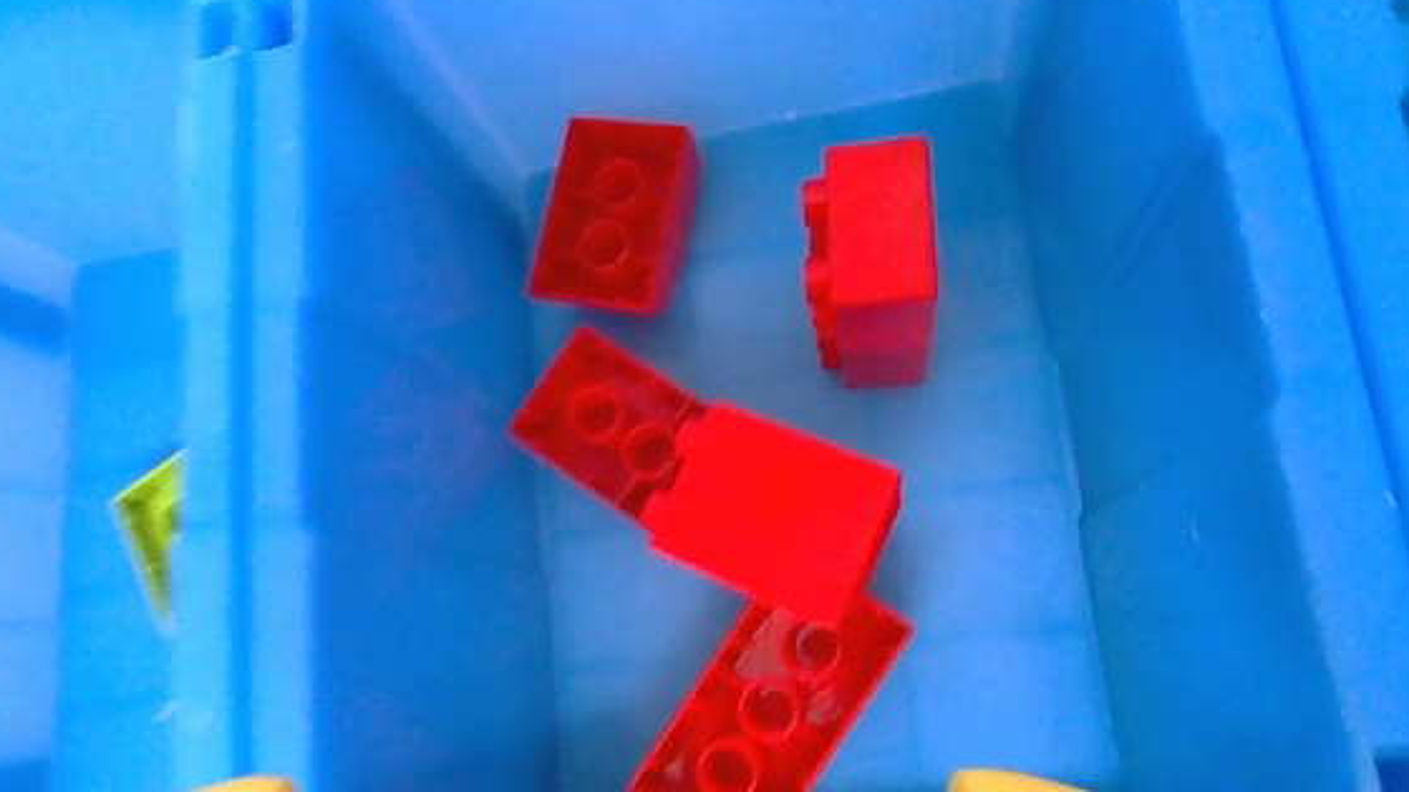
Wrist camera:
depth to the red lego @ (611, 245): 24.0 cm
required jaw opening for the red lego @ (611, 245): 3.4 cm
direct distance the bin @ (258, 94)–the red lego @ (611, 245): 9.5 cm
